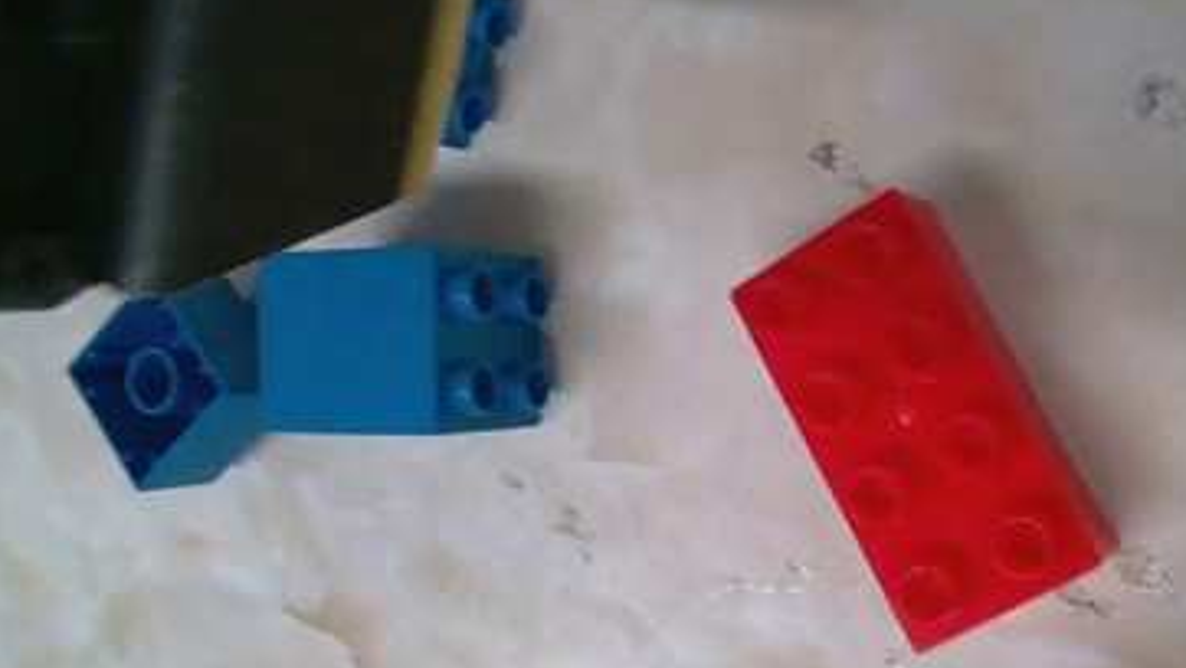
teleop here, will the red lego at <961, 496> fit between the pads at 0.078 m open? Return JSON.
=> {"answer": true}
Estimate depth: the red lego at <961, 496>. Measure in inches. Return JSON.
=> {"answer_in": 7.4}
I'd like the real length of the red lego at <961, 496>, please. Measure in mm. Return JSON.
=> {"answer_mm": 62}
